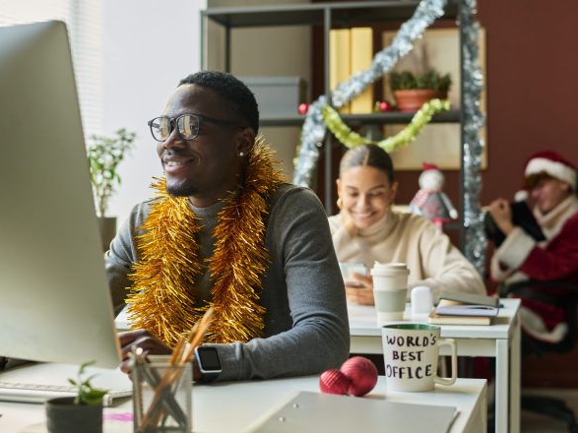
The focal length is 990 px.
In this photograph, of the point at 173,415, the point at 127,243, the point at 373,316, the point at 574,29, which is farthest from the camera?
the point at 574,29

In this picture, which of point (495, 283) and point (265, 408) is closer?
point (265, 408)

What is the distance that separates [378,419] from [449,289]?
1962 millimetres

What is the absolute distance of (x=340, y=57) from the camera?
4290 mm

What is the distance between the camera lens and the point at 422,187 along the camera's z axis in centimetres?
450

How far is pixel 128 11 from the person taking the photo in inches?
159

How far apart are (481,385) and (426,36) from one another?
4056mm

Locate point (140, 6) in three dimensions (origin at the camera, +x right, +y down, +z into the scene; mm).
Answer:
(-608, -860, 4041)

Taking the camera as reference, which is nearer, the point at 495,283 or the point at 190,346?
the point at 190,346

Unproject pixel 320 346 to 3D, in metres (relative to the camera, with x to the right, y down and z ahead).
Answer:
(0.05, 0.22, 1.65)

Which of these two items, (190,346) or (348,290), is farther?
(348,290)

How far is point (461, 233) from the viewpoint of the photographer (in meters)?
4.20

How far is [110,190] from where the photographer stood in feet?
11.7

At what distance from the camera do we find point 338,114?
13.8ft

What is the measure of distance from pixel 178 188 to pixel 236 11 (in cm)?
246

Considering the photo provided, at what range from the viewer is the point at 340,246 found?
3557 mm

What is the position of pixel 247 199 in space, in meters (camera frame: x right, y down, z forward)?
(-0.08, -0.03, 1.88)

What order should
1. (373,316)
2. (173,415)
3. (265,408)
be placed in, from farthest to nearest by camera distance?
(373,316)
(265,408)
(173,415)

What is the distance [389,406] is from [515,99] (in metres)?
4.33

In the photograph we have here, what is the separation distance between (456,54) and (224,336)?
3.86 meters

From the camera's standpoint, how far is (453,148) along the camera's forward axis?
5.43 metres

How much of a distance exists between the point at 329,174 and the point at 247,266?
7.86 ft

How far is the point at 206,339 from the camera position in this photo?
6.06ft
